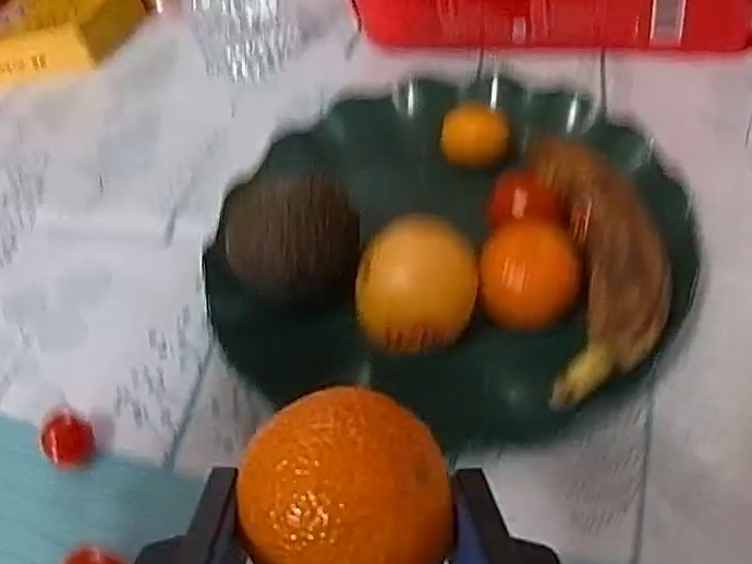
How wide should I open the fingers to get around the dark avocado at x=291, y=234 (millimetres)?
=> Around 63 millimetres across.
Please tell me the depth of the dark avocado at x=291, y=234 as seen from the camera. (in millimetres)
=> About 288 millimetres.
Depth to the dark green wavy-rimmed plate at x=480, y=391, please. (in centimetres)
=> The dark green wavy-rimmed plate at x=480, y=391 sits about 27.7 centimetres away.
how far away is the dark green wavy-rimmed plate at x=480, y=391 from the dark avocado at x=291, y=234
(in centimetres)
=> Approximately 10.5 centimetres.
